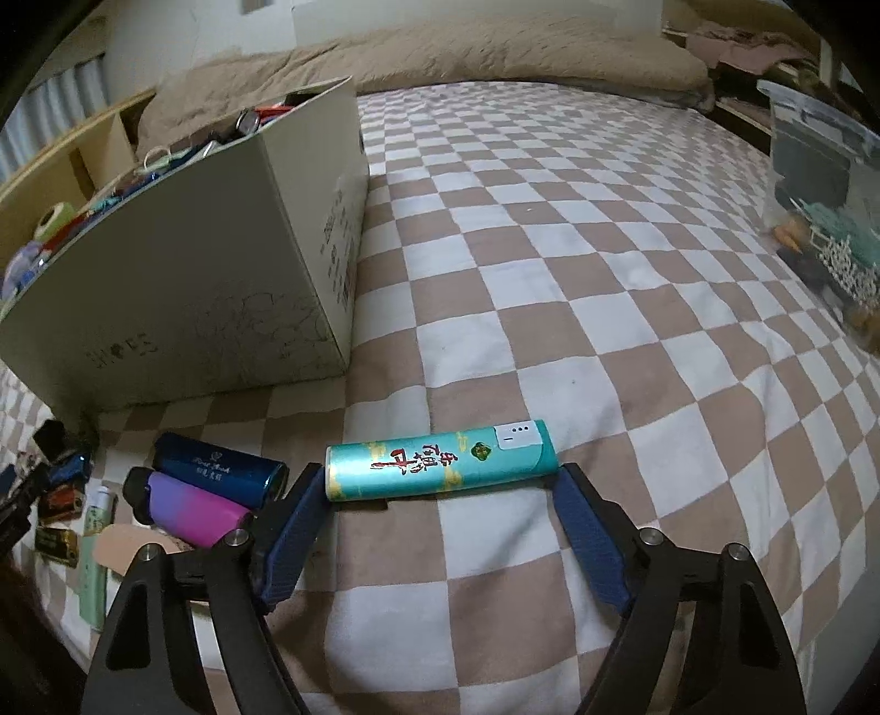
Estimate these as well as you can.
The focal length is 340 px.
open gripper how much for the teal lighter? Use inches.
0.7 inches

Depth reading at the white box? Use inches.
3.9 inches

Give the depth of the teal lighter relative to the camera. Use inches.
4.3 inches

